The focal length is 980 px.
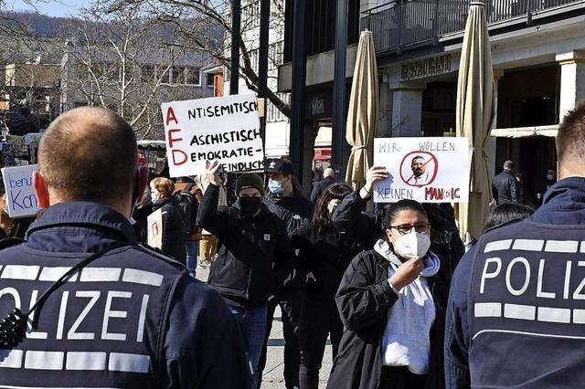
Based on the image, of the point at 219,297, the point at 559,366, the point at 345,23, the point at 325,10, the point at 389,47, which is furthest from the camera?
the point at 325,10

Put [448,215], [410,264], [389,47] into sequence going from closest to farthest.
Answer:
[410,264], [448,215], [389,47]

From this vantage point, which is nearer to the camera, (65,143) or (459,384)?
(65,143)

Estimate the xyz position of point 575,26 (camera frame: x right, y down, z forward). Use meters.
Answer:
(5.34, -3.18, 18.41)

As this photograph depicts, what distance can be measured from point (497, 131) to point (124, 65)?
84.1ft

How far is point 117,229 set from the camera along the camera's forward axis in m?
2.39

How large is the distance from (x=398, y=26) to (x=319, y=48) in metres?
6.98

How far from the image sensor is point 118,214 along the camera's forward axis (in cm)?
242

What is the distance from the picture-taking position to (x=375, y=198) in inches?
288

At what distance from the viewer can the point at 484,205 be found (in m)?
11.7

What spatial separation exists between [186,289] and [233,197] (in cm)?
1084

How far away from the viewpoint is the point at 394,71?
27391 mm

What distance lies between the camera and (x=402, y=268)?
17.2 ft

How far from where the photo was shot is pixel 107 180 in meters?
2.43

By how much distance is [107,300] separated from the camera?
2.31 meters

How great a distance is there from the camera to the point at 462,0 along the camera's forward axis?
23.2 m

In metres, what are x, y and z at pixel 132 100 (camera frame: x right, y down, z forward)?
(-8.62, -5.04, 52.41)

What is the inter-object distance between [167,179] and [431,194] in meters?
3.69

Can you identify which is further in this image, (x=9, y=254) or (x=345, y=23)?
(x=345, y=23)

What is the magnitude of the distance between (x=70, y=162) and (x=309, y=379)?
17.6 ft

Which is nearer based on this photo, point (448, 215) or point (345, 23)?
point (448, 215)

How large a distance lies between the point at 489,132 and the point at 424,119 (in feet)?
59.6

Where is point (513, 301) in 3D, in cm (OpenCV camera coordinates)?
(69, 34, 306)
